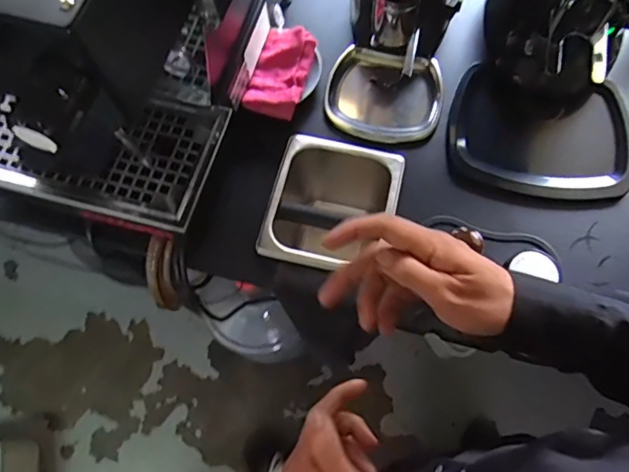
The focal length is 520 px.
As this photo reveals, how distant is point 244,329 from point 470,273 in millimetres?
870

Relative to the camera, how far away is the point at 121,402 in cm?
148.9

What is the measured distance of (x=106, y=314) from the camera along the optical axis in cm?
157.9

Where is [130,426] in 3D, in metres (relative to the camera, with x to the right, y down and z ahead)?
(-0.503, 0.519, 1.461)

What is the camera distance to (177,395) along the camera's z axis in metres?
1.487

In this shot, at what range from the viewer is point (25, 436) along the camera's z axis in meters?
1.456

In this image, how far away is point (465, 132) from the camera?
0.758 metres

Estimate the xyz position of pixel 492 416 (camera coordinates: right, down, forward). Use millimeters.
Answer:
(482, 485, 1407)

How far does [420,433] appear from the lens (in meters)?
1.447

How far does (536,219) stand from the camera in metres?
0.665

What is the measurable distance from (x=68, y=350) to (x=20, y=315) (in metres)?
0.186

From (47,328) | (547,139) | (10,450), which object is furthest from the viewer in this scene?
(47,328)

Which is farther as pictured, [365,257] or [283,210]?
[283,210]

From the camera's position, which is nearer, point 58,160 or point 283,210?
point 58,160

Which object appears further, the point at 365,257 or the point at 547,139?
the point at 547,139

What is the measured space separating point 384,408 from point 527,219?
37.86 inches

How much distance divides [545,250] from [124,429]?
1.263 m

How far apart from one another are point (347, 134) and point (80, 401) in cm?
121.0

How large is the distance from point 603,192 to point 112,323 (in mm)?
1376

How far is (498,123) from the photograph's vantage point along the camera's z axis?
731 millimetres

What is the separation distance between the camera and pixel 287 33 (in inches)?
28.38

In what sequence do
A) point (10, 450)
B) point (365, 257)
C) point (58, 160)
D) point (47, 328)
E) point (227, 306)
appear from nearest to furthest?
point (365, 257) → point (58, 160) → point (227, 306) → point (10, 450) → point (47, 328)

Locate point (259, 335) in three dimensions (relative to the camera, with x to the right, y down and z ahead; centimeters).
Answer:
(-12.2, 22.2, 117.9)
